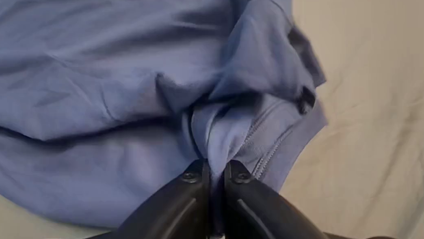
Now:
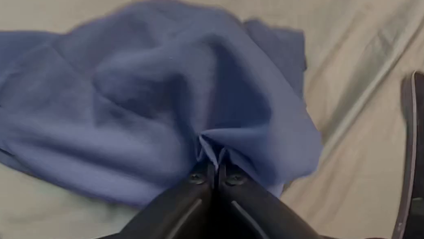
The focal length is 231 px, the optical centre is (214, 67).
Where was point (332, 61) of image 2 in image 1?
[369, 208]
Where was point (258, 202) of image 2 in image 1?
on the gripper
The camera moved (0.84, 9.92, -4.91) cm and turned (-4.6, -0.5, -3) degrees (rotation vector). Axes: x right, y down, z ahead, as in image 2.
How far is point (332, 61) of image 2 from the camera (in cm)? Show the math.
Match in image 1: (369, 208)
Lens distortion: too large to triangulate
Estimated depth ~ 17.5 cm
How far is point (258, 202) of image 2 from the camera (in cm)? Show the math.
Match in image 1: it moves with the camera, so can't triangulate
Estimated depth ~ 6.8 cm
